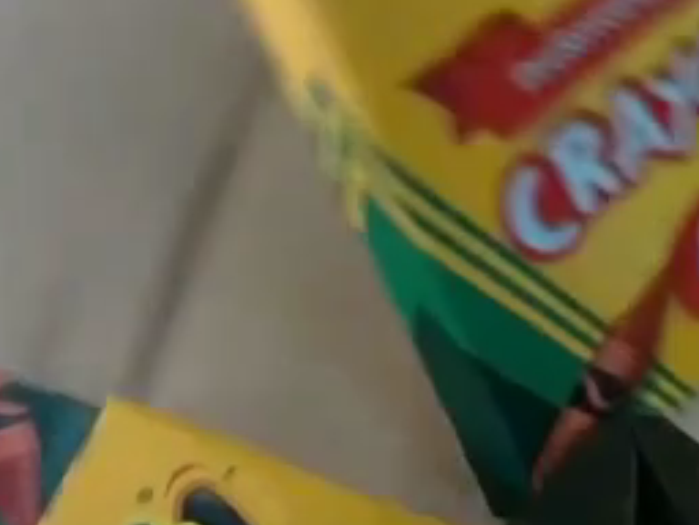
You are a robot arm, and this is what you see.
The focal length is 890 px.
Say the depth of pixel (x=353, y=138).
In camera coordinates, pixel (x=353, y=138) has a depth of 87 millimeters.
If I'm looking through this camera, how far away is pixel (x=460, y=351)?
Looking through the camera, pixel (x=460, y=351) is about 92 millimeters away.
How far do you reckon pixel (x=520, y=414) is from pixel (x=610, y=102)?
The distance from pixel (x=520, y=414) to pixel (x=610, y=102) is 36 millimeters.
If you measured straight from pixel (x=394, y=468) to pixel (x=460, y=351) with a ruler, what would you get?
The distance from pixel (x=394, y=468) to pixel (x=460, y=351) is 23 millimeters.
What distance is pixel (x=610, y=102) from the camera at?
From the viewpoint of this photo, pixel (x=610, y=102) is 94 millimeters away.
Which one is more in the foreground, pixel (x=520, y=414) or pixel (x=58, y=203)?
From the camera's viewpoint, the closer of pixel (x=520, y=414) and pixel (x=58, y=203) is pixel (x=520, y=414).
